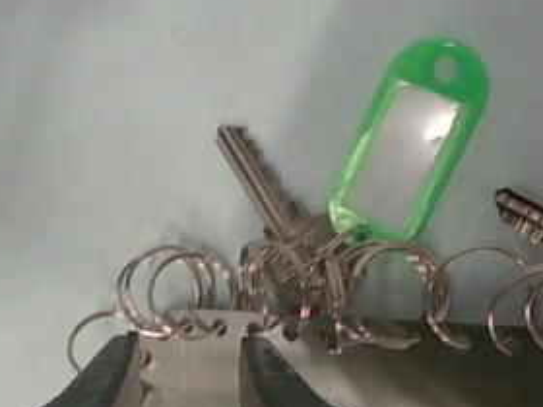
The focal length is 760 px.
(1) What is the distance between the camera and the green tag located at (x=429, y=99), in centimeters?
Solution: Depth: 16.5 centimeters.
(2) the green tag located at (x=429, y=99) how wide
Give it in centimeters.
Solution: Approximately 2.3 centimeters.
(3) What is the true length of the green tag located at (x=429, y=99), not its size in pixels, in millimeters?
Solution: Roughly 45 millimeters at its longest.
